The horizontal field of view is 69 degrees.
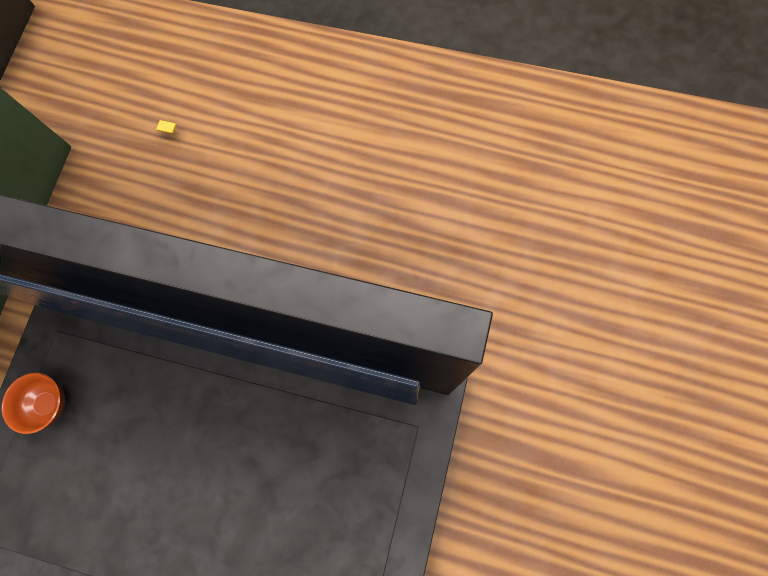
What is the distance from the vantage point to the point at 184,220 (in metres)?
0.869

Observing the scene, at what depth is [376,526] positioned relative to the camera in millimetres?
723

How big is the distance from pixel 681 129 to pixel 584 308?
1.082 feet

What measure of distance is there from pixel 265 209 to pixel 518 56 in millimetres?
1273

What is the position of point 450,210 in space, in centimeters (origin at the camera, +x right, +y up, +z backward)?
(10.1, 11.8, -85.2)

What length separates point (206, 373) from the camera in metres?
0.783

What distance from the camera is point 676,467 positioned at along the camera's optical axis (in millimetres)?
746

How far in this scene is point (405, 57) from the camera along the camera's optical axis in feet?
3.022

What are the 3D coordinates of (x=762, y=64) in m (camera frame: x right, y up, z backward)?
(1.180, 0.697, -1.742)

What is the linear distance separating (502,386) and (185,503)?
0.456 metres

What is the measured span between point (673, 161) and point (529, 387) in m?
0.415

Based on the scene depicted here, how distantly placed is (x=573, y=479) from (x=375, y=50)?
0.726m

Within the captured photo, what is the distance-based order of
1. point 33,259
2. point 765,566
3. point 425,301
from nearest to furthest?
point 425,301 < point 33,259 < point 765,566

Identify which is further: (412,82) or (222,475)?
(412,82)

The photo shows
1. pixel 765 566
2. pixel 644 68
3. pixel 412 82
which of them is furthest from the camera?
pixel 644 68

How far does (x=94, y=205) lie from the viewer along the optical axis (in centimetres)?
88.3

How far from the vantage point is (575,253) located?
0.825 m

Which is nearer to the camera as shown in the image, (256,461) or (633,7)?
(256,461)

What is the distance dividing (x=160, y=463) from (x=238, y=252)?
0.463m

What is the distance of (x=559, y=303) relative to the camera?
2.652ft

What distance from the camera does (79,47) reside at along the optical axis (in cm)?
95.8

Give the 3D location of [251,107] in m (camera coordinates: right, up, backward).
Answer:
(-0.216, 0.295, -0.912)

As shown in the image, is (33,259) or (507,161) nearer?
(33,259)
